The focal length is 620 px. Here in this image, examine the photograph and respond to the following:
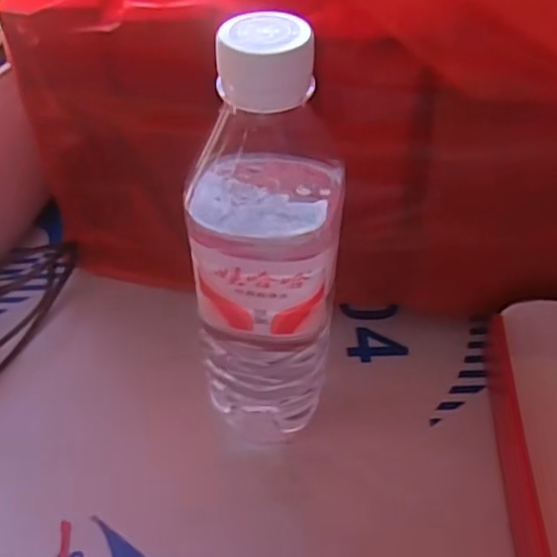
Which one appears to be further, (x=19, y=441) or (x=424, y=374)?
(x=424, y=374)

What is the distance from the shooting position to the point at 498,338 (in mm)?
360

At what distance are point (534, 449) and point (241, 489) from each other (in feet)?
0.57

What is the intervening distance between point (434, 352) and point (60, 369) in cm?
23.2

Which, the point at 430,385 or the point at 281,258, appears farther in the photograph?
the point at 430,385

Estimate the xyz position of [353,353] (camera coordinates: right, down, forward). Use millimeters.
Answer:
(47, 47, 391)

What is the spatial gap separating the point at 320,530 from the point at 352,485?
0.096ft

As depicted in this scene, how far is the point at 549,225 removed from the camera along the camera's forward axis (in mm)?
334

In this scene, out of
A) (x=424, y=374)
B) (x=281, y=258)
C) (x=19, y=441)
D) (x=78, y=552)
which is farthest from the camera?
(x=424, y=374)

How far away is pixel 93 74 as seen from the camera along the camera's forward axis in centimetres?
33.4

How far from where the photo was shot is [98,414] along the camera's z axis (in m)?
0.36

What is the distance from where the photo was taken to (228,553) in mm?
308

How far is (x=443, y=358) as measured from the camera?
0.39 metres

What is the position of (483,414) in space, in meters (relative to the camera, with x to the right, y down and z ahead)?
(0.118, 0.078, 0.361)

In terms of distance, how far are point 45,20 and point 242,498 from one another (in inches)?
10.48

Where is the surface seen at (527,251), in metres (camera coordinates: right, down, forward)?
(0.137, -0.015, 0.346)

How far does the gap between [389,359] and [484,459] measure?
8.0 centimetres

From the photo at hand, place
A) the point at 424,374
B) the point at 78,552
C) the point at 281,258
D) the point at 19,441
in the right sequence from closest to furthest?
the point at 281,258, the point at 78,552, the point at 19,441, the point at 424,374

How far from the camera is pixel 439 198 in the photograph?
13.46 inches

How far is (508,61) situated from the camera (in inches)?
11.01

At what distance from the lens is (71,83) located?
0.34m

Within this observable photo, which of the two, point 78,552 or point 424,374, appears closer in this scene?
point 78,552

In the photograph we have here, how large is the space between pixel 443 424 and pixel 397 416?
0.03 metres
